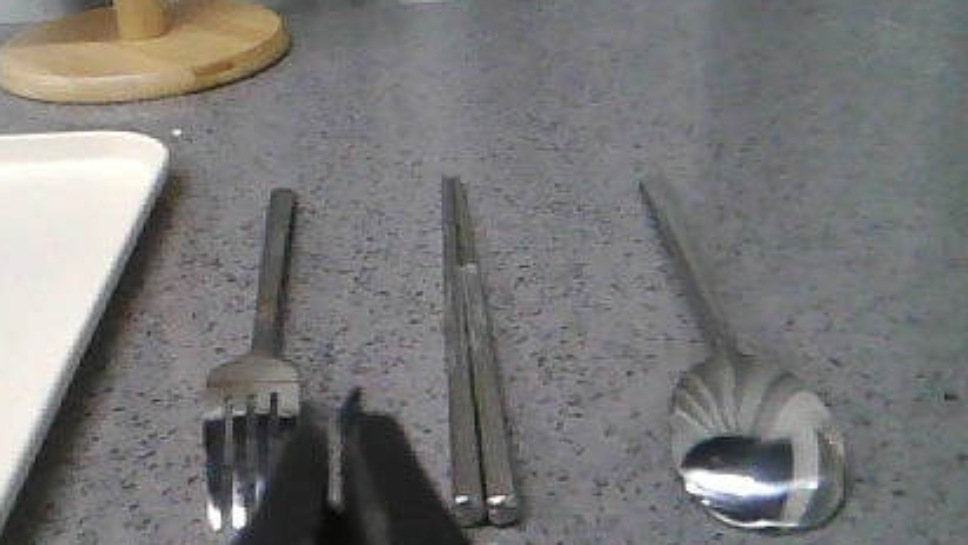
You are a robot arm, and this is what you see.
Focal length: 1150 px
1. Quick check: is the fork at 252,388 left or right of the hand in the frame?
Left
2. Will the fingertips stop short of the fork at 252,388 if the gripper is pushed forward 10 cm?
Yes
3. If someone dragged the fork at 252,388 to the handle at 285,200, would that drag bring the object closer to the camera or farther from it?
Farther
4. is the handle at 285,200 right of my fingertips?
No
5. Picture-wise, is the fork at 252,388 up or down from the handle at 285,200?
Down
